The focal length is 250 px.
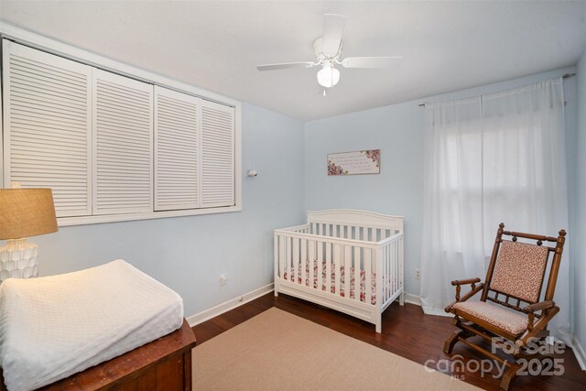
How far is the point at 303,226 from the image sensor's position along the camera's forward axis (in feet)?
11.8

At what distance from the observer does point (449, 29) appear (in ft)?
5.50

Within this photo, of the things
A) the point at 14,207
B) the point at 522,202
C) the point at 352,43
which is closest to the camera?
the point at 14,207

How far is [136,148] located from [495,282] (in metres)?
3.35

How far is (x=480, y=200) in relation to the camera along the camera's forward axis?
2570mm

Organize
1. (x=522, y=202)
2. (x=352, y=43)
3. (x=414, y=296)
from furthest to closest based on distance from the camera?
(x=414, y=296), (x=522, y=202), (x=352, y=43)

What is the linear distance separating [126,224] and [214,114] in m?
1.42

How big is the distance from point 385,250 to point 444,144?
1310mm

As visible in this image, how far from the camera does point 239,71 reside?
227 centimetres

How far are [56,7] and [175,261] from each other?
6.56ft

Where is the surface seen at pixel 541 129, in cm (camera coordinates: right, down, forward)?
(221, -59, 226)

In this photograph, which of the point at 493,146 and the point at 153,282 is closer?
the point at 153,282

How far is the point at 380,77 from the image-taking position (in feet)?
7.77

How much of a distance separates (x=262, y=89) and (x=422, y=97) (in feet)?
6.01

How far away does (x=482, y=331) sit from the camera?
2070 mm

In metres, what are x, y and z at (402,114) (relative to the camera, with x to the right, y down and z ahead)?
(1.33, -0.99, 3.09)

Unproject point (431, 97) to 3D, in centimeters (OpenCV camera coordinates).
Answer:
(158, -112, 290)

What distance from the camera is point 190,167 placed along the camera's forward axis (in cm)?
259

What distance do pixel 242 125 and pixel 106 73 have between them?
1.36 meters

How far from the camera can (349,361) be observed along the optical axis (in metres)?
2.01

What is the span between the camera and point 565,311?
2141mm

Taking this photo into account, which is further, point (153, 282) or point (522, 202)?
point (522, 202)

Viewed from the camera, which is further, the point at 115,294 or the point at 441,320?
the point at 441,320
